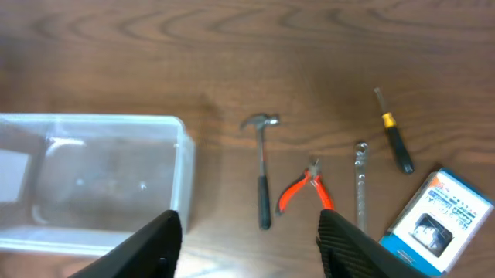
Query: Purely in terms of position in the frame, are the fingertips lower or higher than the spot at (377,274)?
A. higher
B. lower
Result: A
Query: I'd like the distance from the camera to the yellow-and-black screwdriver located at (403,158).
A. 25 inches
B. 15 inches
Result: B
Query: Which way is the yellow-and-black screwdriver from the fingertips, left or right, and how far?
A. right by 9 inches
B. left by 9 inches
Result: A
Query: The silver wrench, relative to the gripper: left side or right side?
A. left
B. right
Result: B
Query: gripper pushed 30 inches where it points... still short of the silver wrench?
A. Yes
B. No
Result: B
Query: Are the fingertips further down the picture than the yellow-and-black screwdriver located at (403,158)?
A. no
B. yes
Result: B
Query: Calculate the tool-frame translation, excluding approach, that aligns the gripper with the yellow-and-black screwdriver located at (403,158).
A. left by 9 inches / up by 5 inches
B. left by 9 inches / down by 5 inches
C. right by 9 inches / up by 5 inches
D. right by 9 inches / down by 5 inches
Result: D
